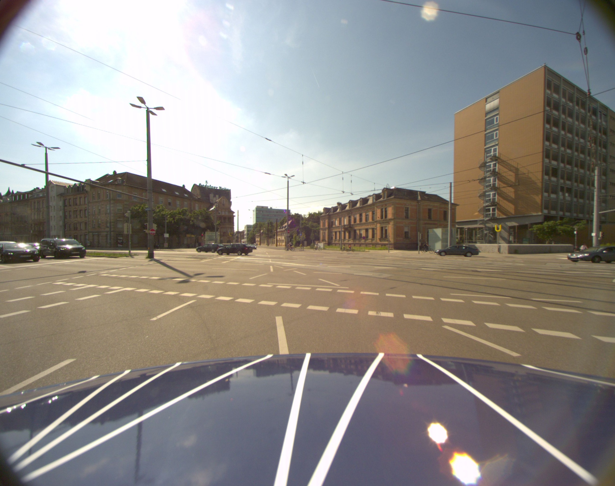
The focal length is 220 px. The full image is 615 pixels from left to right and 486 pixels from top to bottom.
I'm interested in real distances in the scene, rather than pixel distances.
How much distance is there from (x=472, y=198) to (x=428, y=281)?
62516mm

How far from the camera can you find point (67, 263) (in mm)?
16811

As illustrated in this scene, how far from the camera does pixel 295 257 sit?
23.6 m

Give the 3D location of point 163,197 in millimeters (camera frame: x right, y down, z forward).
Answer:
(-41087, -13610, 61228)

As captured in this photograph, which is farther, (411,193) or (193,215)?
(193,215)

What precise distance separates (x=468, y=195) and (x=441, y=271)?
59333 millimetres

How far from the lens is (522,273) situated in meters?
11.4

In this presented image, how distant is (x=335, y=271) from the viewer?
12095 mm

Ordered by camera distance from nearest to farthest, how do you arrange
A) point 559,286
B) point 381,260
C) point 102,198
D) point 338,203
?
point 559,286, point 381,260, point 102,198, point 338,203

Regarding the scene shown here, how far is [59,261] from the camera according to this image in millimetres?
17920

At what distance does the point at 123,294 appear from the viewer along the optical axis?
7156 mm

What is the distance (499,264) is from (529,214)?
45.5 m

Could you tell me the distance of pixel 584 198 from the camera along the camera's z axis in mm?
53035

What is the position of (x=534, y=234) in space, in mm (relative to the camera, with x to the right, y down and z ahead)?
(50587, -2403, 48454)

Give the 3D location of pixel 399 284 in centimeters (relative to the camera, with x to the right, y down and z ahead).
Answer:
(358, 155, 854)

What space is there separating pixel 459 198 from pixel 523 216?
588 inches

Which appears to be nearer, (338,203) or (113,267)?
(113,267)

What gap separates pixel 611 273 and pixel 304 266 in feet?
55.7

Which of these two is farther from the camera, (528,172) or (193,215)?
(193,215)

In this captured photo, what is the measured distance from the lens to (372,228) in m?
53.0

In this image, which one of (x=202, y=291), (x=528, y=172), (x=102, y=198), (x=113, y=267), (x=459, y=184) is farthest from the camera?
(x=459, y=184)

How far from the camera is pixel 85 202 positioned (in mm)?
56409

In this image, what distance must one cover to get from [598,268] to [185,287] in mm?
23513
